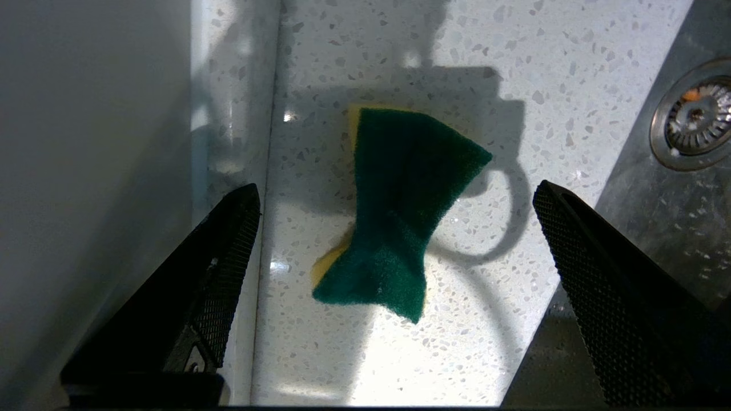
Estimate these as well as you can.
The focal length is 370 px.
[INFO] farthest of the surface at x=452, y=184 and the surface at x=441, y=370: The surface at x=441, y=370.
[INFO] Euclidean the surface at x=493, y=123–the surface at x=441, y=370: 151 mm.
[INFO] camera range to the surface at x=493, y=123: 161 mm.
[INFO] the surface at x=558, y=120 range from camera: 163 mm.
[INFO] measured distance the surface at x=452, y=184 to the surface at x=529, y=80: 56 mm.
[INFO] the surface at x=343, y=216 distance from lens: 176 mm.
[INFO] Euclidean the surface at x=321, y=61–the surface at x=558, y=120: 106 mm.
